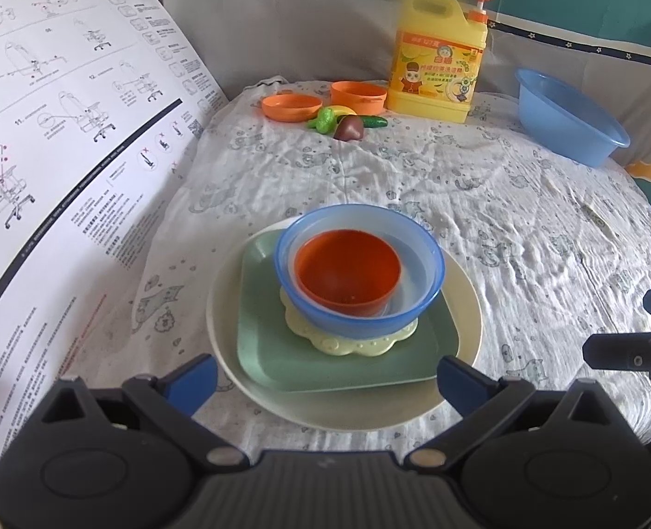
Operator: How far away from the viewer does pixel x=583, y=372 sit? A rough figure will do. Spell it out.
Robot: Eight inches.
Operator: distance camera pixel x=542, y=224
A rough figure will do. Spell it out.
Robot: Fourteen inches.
Operator: Tell me the distance from the camera to pixel x=545, y=203. A rough figure will do. Spell it out.
Robot: Fifteen inches.
Operator: Let me know the depth of pixel x=468, y=425. A rough figure will do. Spell it out.
Robot: Three inches.
Operator: depth check: pixel x=53, y=307 vs pixel x=135, y=273, which is farther
Robot: Pixel x=135, y=273.
Operator: How far from pixel x=53, y=307 is pixel x=135, y=273? A rough figure will do. Spell it out.
Robot: Four inches.
